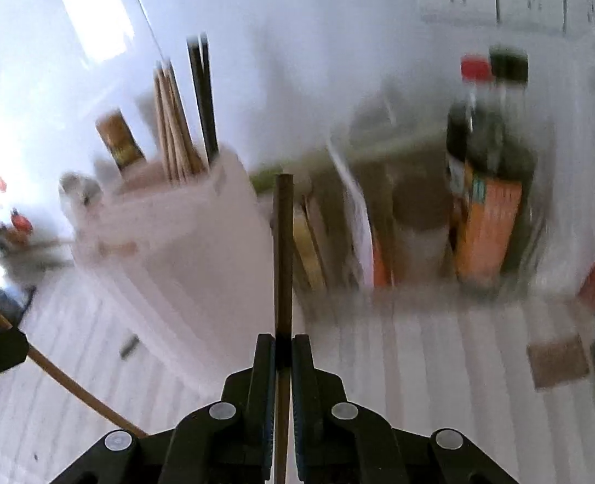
Prompt: Is it the spot at pixel (314, 44) or the spot at pixel (42, 251) that's farther from the camera?
Response: spot at pixel (42, 251)

Prompt: Can you tell me which is farther away, the spot at pixel (266, 442) or the spot at pixel (402, 10)?
Response: spot at pixel (402, 10)

Prompt: What depth would a depth sensor at the camera report for the spot at pixel (124, 435), in centimetres? Just the number.
Response: 6.2

